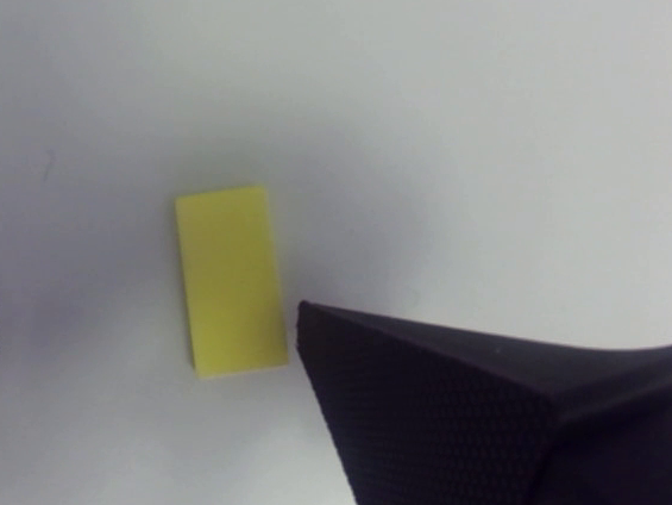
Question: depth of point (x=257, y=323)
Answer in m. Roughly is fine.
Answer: 0.12

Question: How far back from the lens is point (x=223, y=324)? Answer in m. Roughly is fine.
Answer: 0.12

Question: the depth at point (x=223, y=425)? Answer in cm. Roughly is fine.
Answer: 13

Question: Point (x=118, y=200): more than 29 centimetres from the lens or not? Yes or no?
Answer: no

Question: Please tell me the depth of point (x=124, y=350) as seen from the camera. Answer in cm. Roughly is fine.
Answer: 12

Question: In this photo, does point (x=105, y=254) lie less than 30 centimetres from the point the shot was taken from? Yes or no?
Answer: yes

